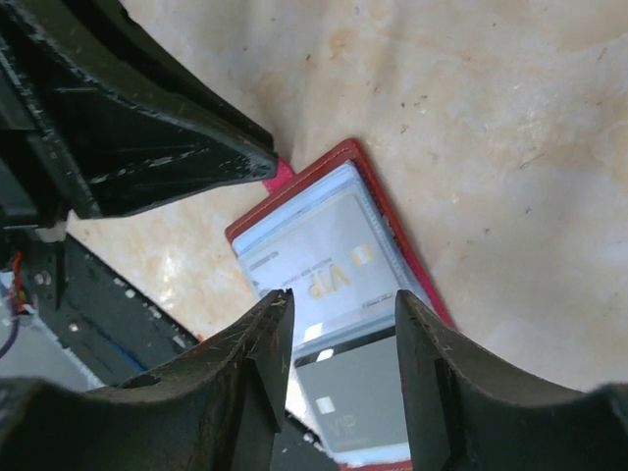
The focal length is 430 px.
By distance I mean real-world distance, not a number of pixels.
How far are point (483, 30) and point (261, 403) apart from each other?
147mm

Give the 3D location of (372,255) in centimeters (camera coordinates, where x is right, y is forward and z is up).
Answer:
(2.7, 19.3, -0.9)

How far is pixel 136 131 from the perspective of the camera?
170 mm

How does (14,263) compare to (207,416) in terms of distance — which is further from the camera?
(14,263)

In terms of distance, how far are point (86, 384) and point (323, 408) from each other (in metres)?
0.299

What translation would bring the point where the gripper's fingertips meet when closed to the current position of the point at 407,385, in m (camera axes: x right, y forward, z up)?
(0.017, -0.031, -0.021)

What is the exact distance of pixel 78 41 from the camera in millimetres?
138

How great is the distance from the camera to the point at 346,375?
0.212m

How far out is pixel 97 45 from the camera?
5.72 inches

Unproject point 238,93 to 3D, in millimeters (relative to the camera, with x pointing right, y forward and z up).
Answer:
(-40, 233, 76)

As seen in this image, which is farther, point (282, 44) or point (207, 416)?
point (282, 44)

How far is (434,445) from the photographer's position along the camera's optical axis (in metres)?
0.081

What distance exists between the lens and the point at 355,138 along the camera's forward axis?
0.194 metres

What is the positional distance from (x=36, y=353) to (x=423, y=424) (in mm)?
516

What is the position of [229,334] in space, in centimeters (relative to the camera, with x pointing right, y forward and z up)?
(-2.0, 10.2, -2.3)

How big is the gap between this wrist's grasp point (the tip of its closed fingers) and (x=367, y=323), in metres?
0.059

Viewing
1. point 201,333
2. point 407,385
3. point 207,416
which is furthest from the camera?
point 201,333

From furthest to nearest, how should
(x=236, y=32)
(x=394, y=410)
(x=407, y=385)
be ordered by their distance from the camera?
(x=236, y=32)
(x=394, y=410)
(x=407, y=385)

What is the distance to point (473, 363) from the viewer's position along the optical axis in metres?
0.080

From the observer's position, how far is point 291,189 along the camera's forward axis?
22.0 centimetres

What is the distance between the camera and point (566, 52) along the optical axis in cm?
13.7

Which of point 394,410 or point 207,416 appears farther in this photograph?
point 394,410

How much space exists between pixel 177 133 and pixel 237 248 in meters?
0.087

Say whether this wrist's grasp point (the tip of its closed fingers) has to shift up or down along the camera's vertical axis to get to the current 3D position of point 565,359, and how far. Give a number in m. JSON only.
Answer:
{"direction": "down", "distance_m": 0.027}

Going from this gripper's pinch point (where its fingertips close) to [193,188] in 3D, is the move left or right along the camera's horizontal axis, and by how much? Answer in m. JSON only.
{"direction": "left", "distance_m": 0.064}

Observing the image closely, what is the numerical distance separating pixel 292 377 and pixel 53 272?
27.4 cm

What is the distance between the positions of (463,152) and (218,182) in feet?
0.361
